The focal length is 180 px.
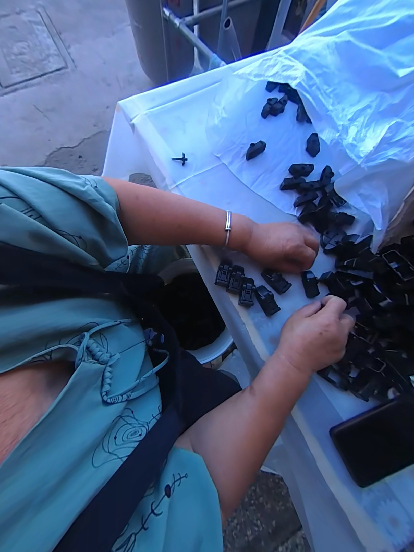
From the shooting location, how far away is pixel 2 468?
4.74 inches

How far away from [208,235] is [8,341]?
9.29 inches

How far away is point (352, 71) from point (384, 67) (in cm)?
4.6

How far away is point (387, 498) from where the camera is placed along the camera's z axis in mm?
267

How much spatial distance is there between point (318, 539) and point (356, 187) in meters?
0.563

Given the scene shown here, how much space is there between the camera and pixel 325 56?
0.261 m

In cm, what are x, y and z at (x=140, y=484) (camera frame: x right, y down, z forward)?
(-5.6, 17.7, 15.7)

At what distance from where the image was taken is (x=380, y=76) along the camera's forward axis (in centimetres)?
27.3

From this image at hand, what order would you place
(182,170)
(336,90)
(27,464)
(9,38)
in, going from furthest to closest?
(9,38) > (182,170) > (336,90) > (27,464)

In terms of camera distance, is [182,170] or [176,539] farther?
[182,170]

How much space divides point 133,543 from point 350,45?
2.001 ft

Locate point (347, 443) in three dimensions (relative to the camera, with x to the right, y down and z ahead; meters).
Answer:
(0.209, 0.250, 0.275)

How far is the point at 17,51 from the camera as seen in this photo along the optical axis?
3.750ft

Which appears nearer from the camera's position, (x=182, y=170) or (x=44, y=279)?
(x=44, y=279)

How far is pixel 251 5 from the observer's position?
2.646 ft

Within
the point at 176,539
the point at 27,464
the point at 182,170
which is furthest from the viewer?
the point at 182,170

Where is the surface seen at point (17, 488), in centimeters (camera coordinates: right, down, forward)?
(-12.5, 13.9, 12.1)

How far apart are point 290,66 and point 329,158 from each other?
0.605 feet

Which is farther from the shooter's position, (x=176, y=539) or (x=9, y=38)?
(x=9, y=38)

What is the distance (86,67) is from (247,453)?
76.33 inches

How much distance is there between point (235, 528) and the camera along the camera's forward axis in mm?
647

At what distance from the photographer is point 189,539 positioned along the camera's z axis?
174 millimetres

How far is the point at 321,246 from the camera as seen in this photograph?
342 millimetres
